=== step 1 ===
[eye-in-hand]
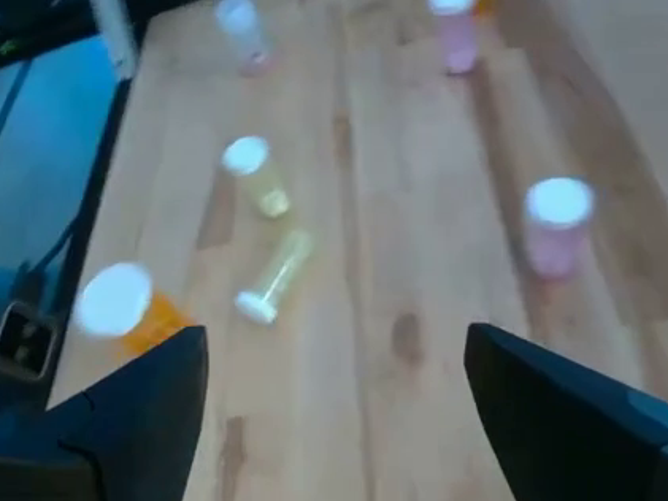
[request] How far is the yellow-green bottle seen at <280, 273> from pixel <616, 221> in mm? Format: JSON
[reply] {"answer_mm": 201}
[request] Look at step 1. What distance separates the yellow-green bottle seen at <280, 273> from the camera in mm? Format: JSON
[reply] {"answer_mm": 333}
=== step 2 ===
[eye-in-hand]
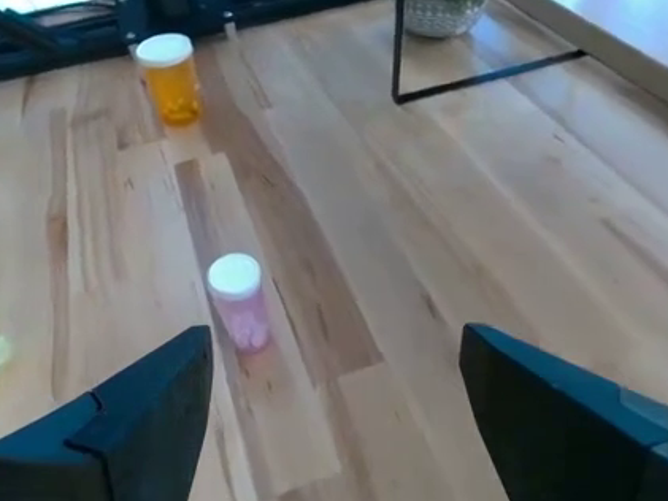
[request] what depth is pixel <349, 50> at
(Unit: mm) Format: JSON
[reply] {"answer_mm": 540}
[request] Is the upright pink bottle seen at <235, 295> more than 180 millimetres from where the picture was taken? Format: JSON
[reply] {"answer": true}
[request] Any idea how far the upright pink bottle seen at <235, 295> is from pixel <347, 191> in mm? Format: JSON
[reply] {"answer_mm": 164}
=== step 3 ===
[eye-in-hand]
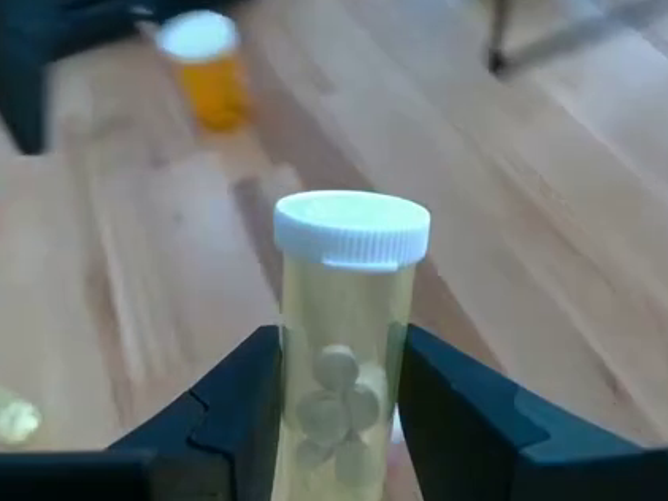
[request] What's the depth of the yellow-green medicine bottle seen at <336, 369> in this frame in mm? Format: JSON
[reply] {"answer_mm": 90}
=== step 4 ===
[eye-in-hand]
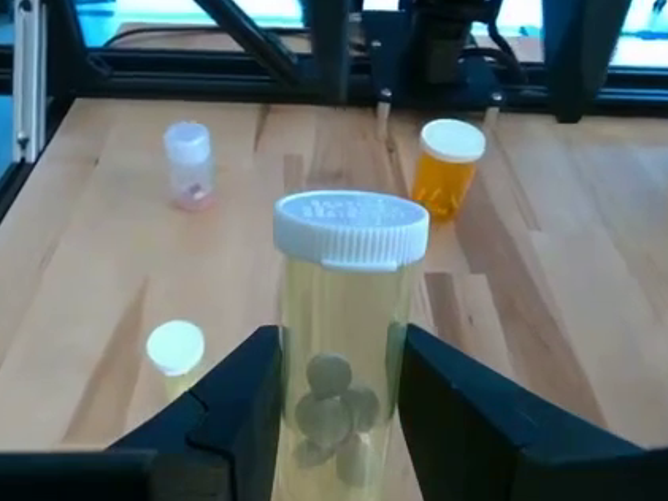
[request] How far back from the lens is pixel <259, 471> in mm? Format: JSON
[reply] {"answer_mm": 74}
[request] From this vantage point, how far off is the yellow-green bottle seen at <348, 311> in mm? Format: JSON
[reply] {"answer_mm": 87}
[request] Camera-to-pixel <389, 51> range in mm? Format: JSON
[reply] {"answer_mm": 547}
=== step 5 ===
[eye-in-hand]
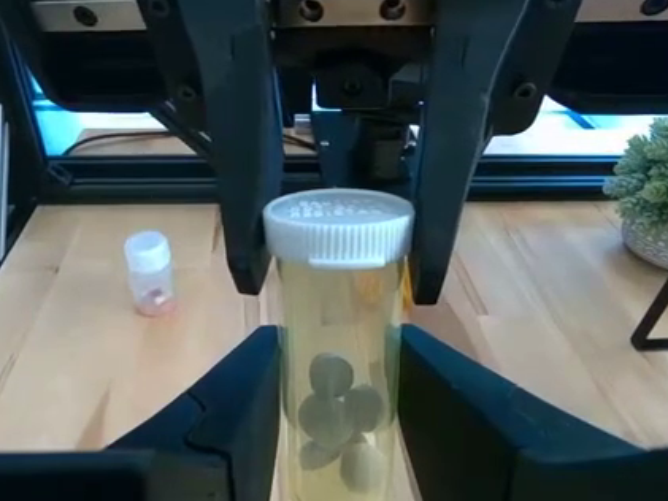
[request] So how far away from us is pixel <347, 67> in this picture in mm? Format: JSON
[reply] {"answer_mm": 127}
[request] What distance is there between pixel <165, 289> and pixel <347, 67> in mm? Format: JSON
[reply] {"answer_mm": 305}
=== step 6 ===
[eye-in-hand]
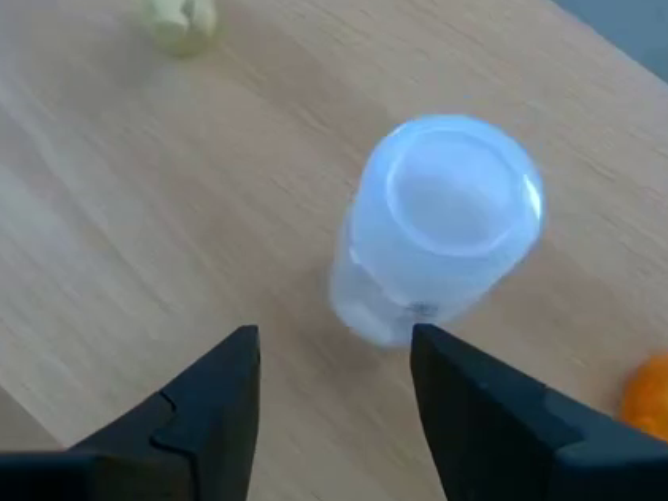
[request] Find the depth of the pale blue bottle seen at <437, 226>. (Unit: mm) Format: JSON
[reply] {"answer_mm": 93}
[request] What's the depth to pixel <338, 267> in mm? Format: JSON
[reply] {"answer_mm": 138}
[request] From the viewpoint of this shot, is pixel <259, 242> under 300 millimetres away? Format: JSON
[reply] {"answer": true}
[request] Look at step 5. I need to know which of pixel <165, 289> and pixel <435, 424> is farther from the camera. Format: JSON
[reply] {"answer": "pixel <165, 289>"}
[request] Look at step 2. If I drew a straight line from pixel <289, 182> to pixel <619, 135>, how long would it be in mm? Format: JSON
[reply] {"answer_mm": 266}
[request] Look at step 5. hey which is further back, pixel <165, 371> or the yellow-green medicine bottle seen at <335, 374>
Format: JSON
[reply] {"answer": "pixel <165, 371>"}
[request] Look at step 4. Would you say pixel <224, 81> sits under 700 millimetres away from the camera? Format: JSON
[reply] {"answer": true}
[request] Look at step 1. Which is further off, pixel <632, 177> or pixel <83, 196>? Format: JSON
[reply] {"answer": "pixel <83, 196>"}
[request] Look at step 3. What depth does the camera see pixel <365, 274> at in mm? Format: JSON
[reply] {"answer_mm": 85}
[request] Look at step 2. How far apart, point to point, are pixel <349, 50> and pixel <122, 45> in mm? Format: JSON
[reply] {"answer_mm": 248}
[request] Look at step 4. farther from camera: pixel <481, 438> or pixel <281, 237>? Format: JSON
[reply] {"answer": "pixel <281, 237>"}
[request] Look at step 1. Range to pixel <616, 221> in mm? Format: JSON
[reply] {"answer_mm": 306}
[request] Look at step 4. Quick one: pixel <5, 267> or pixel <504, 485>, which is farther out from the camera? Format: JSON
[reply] {"answer": "pixel <5, 267>"}
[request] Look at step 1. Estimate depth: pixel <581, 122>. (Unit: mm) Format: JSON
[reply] {"answer_mm": 348}
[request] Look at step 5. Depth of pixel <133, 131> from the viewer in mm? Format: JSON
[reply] {"answer_mm": 645}
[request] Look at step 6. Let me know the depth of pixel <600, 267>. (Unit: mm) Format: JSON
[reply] {"answer_mm": 156}
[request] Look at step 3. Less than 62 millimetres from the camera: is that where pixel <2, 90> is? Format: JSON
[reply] {"answer": false}
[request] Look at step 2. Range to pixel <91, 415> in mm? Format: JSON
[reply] {"answer_mm": 64}
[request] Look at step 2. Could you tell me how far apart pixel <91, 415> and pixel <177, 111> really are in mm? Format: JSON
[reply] {"answer_mm": 425}
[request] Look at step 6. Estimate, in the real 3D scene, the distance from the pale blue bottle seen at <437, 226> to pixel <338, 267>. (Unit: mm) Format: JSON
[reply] {"answer_mm": 49}
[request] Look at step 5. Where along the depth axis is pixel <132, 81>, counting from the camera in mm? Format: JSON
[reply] {"answer_mm": 138}
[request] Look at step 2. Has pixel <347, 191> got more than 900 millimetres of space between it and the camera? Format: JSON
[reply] {"answer": false}
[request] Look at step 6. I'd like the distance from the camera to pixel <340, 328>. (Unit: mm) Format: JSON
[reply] {"answer_mm": 150}
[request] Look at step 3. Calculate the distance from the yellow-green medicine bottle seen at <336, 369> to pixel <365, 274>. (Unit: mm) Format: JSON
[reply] {"answer_mm": 18}
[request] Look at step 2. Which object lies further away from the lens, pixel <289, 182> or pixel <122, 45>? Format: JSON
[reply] {"answer": "pixel <122, 45>"}
